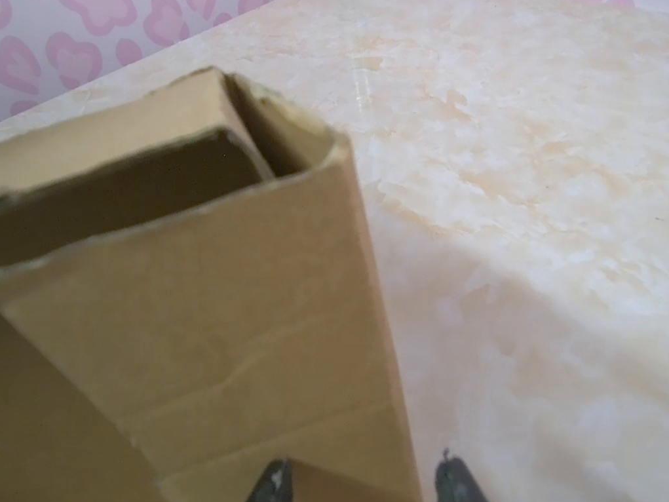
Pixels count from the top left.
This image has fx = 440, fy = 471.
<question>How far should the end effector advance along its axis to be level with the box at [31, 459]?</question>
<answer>approx. 2.5 centimetres</answer>
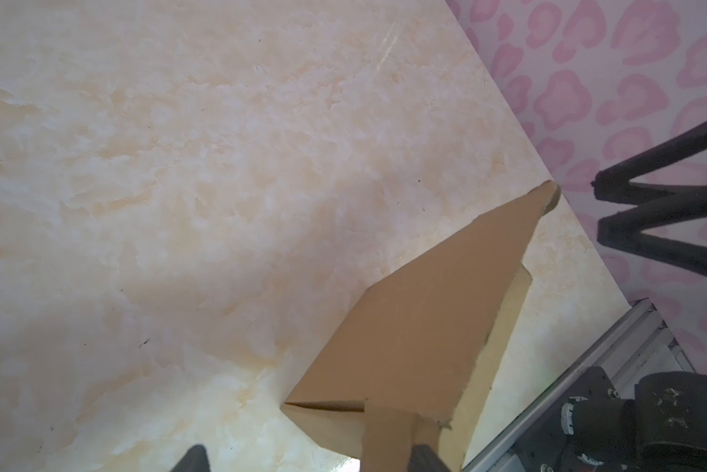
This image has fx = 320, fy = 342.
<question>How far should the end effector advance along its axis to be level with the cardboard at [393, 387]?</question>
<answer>approx. 4.7 centimetres</answer>
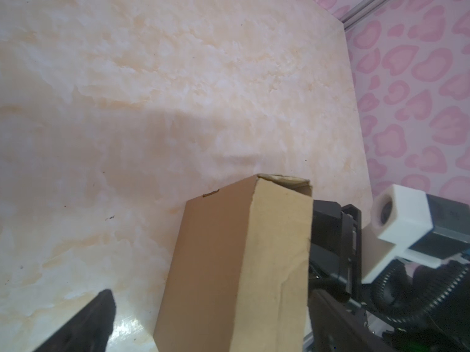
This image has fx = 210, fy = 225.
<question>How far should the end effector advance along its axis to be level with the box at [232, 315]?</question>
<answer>approx. 1.3 centimetres</answer>
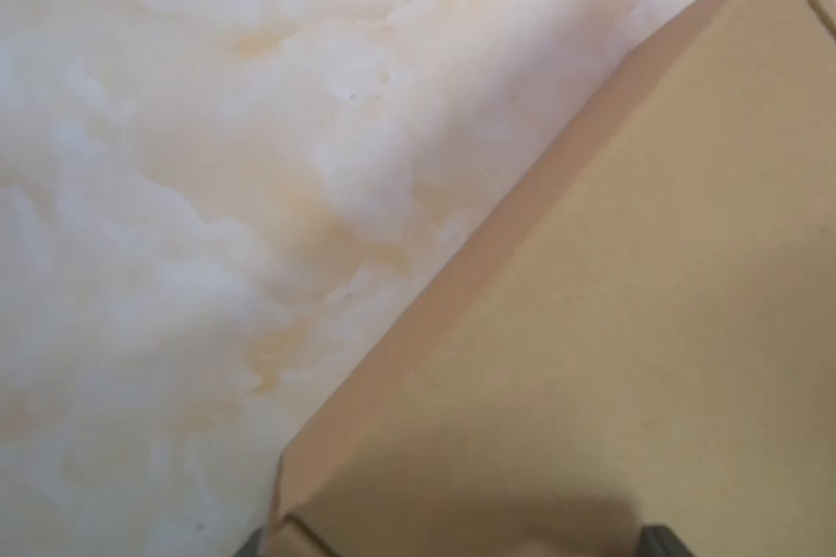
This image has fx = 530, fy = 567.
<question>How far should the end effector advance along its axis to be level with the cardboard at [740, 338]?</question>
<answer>approx. 2.2 centimetres</answer>
